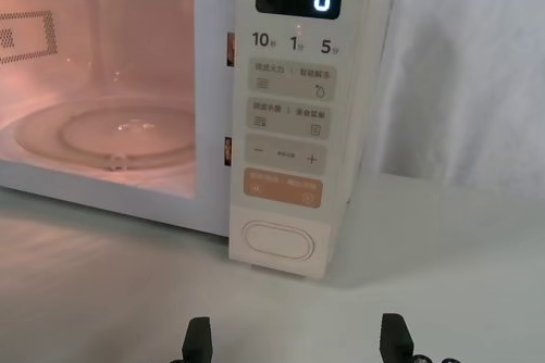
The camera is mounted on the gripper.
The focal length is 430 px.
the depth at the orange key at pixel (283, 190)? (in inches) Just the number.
12.4
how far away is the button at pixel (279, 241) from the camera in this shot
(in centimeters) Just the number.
33.6
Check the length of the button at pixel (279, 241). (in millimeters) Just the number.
57
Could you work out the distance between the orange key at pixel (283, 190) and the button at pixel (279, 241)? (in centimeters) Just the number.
4.6
